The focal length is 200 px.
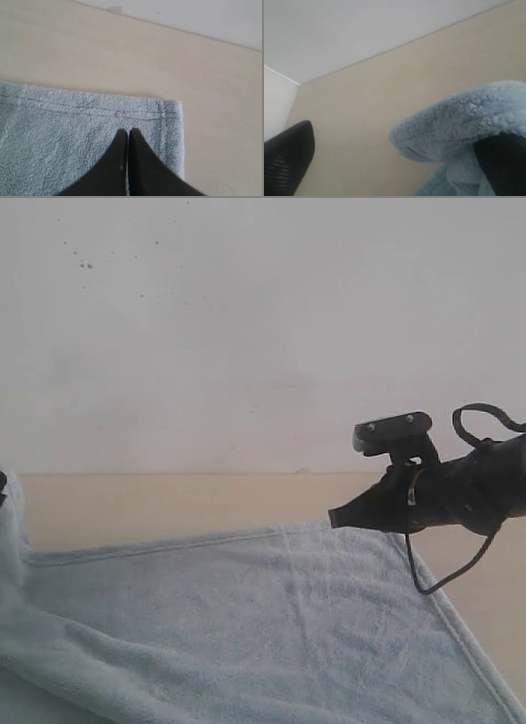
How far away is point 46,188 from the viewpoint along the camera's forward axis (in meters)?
0.155

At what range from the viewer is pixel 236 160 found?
172 mm

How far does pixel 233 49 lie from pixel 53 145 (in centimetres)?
21.6

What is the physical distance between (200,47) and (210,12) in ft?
0.132

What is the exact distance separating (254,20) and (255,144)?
0.134 meters

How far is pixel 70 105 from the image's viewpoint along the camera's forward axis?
191 mm

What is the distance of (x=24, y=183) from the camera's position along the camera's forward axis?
0.156m

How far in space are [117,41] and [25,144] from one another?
14.1 cm

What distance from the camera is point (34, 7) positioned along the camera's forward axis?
0.254 meters

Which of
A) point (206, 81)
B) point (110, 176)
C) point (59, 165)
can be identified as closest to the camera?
point (110, 176)

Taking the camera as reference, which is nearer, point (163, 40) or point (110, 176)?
point (110, 176)

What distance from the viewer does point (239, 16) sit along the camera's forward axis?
0.731ft

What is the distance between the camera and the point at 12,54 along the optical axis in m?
0.216

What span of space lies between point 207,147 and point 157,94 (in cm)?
6.5

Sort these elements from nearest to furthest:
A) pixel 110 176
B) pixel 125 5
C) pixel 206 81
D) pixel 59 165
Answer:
pixel 110 176, pixel 59 165, pixel 206 81, pixel 125 5

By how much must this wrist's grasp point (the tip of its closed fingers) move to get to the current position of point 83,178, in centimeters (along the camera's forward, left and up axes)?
(-5.2, 1.5, 0.2)

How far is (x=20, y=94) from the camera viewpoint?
19.1 centimetres

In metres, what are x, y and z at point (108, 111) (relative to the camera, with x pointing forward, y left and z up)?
(0.188, 0.021, -0.020)

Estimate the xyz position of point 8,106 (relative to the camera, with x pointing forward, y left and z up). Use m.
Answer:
(0.185, 0.111, -0.015)

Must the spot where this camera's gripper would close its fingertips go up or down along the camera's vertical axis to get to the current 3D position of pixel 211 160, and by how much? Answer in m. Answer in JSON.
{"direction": "down", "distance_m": 0.027}

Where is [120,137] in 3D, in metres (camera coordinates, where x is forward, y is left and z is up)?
(0.102, 0.005, -0.024)

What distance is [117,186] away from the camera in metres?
0.063

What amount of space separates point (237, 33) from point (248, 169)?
0.155 meters

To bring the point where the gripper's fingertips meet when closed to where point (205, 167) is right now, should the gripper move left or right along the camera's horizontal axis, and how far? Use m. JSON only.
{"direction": "right", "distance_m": 0.063}

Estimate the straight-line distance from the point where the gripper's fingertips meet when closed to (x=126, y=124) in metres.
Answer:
0.064

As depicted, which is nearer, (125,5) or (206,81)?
(206,81)

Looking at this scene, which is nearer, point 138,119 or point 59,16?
point 138,119
